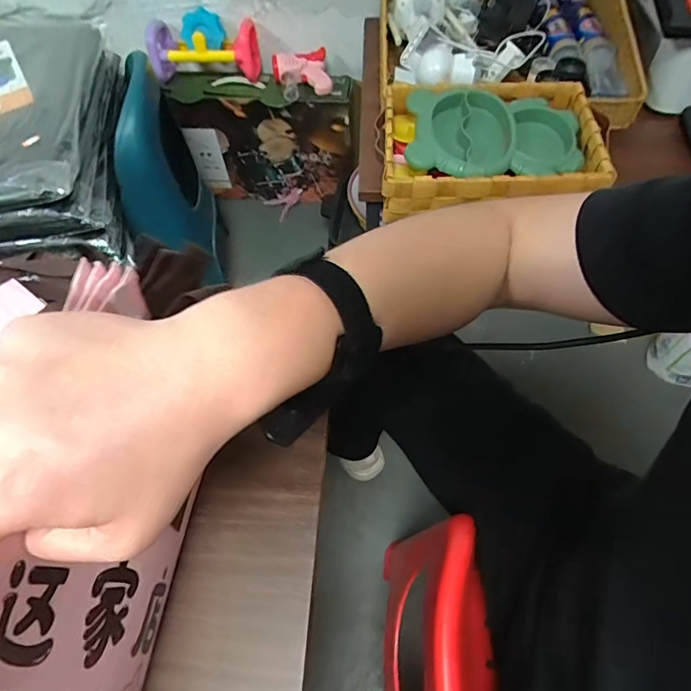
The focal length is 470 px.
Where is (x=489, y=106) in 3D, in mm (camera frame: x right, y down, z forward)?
(232, -385, 751)

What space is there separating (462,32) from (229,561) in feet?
3.448

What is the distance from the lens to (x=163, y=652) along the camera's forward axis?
0.322 m

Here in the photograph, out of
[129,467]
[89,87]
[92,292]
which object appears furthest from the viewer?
[89,87]

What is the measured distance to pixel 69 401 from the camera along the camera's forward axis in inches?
6.66

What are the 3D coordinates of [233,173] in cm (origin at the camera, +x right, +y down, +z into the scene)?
(-33.2, -51.1, 138.6)

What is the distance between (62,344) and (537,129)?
2.568ft

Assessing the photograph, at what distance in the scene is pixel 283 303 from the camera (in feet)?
0.722

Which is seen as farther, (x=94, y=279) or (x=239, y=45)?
(x=239, y=45)

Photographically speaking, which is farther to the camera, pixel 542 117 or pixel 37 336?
pixel 542 117

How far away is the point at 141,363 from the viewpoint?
0.611ft

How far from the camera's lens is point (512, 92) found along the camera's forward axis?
0.781 meters

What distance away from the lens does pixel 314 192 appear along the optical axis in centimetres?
142.3

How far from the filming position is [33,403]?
164 millimetres

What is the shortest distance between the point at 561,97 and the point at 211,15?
2.774ft

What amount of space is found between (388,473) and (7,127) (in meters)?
0.923

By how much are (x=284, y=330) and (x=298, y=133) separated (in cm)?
118.5

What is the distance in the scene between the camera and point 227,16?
3.736 feet

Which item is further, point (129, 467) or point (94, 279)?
point (94, 279)

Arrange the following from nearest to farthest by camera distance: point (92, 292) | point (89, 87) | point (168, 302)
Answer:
point (92, 292), point (168, 302), point (89, 87)

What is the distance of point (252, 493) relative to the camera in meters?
0.380

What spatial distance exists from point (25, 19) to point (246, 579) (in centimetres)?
144.9

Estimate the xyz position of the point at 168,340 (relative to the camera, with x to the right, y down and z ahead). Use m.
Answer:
(-0.074, -0.002, 0.195)
